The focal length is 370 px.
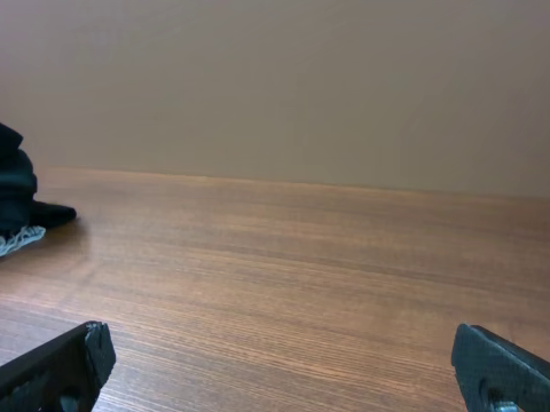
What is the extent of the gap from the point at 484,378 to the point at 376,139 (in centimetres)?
52.7

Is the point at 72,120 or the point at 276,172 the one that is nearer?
the point at 276,172

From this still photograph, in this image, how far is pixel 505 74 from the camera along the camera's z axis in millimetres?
486

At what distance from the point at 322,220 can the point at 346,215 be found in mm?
36

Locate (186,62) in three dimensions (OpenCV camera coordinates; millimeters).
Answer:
(-146, -238, 614)

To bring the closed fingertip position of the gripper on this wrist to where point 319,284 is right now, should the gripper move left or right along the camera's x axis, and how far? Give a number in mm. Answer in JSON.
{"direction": "right", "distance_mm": 46}

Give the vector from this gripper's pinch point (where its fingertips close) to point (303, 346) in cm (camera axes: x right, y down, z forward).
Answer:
(2.3, 8.9, 23.2)

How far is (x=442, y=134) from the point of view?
1.786 feet

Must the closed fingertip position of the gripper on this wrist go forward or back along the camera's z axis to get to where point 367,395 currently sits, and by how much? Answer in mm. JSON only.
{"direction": "forward", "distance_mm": 185}

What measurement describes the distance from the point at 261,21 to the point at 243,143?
0.198m

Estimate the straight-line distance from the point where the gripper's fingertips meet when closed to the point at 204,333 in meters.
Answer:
0.276

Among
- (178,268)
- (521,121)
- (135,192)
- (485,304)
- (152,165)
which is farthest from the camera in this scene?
(152,165)

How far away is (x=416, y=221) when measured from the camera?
1.662 feet

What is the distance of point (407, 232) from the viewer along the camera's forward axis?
481mm

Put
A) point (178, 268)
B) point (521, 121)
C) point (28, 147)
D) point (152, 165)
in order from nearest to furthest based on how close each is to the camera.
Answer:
point (178, 268) < point (521, 121) < point (152, 165) < point (28, 147)

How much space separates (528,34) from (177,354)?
552 mm

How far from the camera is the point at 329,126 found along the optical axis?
59.2 centimetres

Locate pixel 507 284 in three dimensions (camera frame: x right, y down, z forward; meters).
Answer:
(0.241, 0.082, 0.379)

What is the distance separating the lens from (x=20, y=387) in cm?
6.6

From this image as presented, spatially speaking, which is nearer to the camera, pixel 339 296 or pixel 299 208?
pixel 339 296

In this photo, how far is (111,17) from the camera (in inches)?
24.32

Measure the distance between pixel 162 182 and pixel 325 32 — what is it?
1.264 ft

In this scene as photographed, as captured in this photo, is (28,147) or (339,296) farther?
(28,147)

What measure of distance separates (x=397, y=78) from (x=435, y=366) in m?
0.393

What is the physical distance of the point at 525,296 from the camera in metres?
0.360

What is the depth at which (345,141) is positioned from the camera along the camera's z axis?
0.595 meters

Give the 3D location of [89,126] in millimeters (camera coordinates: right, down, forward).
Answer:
(-364, -157, 735)
